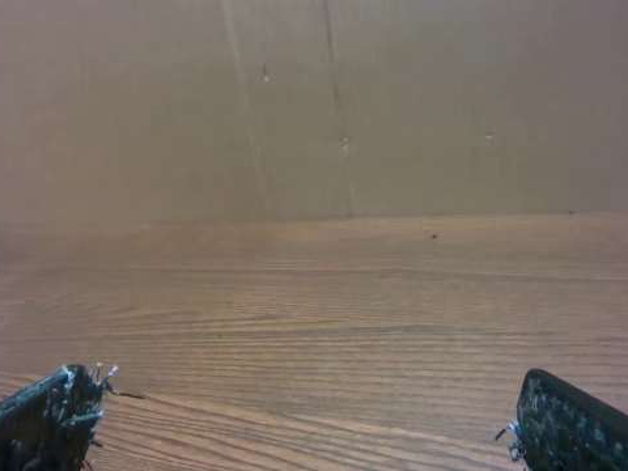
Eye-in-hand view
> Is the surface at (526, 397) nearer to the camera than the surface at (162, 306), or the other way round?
The surface at (526, 397) is closer.
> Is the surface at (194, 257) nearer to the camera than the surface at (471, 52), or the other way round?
The surface at (471, 52) is closer.
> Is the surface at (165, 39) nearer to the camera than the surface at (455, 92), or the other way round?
The surface at (455, 92) is closer.
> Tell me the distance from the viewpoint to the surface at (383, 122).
Depth: 58.2 centimeters.
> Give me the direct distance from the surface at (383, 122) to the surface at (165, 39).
34.4 centimeters
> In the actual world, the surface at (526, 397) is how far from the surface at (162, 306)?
Roughly 47.5 centimeters in a straight line.
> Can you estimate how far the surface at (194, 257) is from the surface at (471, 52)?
Approximately 46.0 centimeters.
